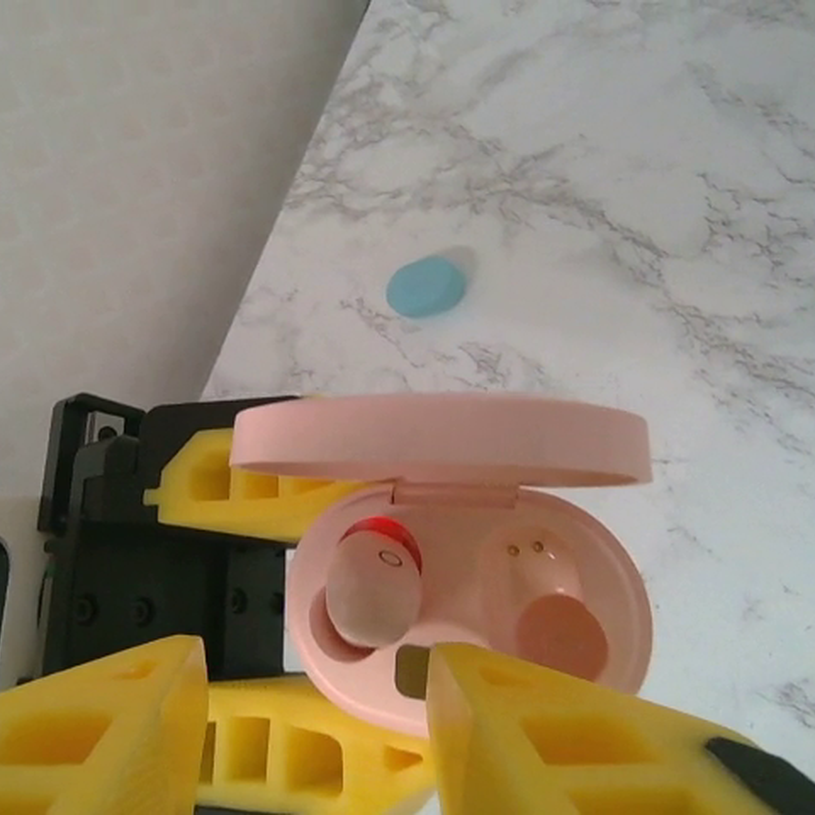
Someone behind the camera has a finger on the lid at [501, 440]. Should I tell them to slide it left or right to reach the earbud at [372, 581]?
Left.
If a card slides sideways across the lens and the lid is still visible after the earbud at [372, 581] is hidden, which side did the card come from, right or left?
Left.
